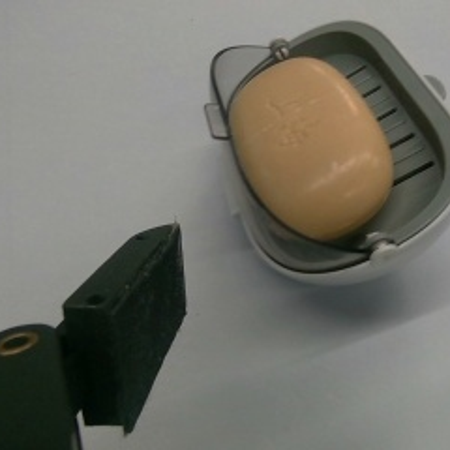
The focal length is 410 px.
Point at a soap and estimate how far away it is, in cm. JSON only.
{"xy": [312, 150], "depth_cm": 14.6}
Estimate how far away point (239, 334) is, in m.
0.17
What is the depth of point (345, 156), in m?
0.14
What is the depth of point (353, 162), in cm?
14.2
